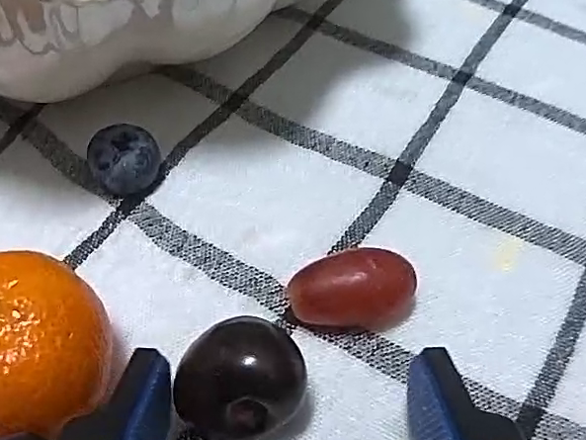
<question>Please work out how wide the blueberry is. Measure in centimetres.</question>
<answer>Approximately 2.3 cm</answer>
<question>Estimate depth: the dark cherry. Measure in centimetres.</question>
<answer>Approximately 11.4 cm</answer>
<question>How long is the red grape physically in centimetres?</question>
<answer>Approximately 3.1 cm</answer>
<question>how far is it the red grape at column 353, row 287 to the dark cherry at column 242, row 381
Measure in centimetres.</question>
<answer>Approximately 3.6 cm</answer>
<question>How much distance separates the camera from the blueberry in centimetres?</question>
<answer>Approximately 16.7 cm</answer>
<question>How wide is the red grape where the fingers would close on it in centimetres?</question>
<answer>Approximately 2.0 cm</answer>
